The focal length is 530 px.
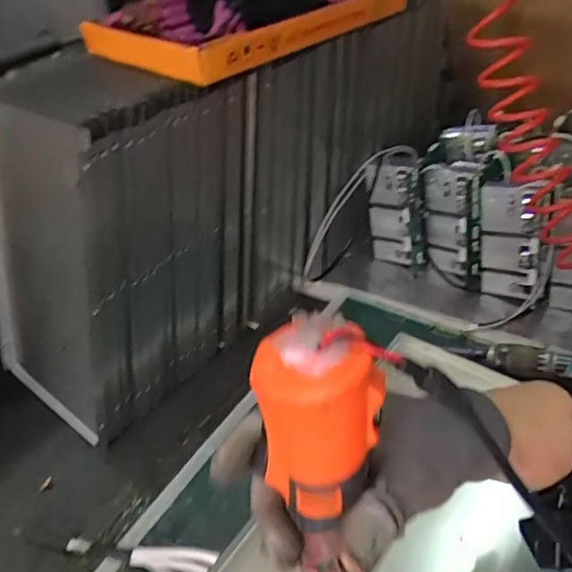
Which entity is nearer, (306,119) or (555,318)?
(306,119)

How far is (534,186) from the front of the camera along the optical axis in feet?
2.431

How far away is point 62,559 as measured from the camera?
566 mm

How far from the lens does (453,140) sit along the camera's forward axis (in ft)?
3.149

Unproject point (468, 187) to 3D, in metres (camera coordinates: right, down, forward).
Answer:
(0.275, -0.149, 0.805)

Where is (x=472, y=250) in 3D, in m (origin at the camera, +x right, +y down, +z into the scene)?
(0.299, -0.058, 0.858)

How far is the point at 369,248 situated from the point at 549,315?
30.8cm

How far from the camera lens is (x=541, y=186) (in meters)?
0.742

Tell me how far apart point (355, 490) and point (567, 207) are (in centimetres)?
58.7

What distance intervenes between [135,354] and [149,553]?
0.252 meters

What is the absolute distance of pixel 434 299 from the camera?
0.900m

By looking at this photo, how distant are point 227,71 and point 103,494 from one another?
507mm

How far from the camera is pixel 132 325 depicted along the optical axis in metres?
0.657

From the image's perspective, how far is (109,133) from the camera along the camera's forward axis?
51.8 cm

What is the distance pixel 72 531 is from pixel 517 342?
0.624 meters

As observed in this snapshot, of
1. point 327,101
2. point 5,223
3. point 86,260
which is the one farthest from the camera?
point 327,101

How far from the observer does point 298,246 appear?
859mm

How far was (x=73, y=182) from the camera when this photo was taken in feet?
1.696

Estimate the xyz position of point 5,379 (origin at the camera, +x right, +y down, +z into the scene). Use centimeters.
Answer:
(-41.1, 13.7, 77.2)

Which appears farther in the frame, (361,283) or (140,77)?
(361,283)

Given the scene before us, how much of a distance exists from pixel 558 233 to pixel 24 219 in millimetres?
713

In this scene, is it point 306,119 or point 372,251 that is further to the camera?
point 372,251

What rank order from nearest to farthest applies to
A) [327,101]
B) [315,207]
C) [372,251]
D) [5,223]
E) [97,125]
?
1. [97,125]
2. [5,223]
3. [327,101]
4. [315,207]
5. [372,251]
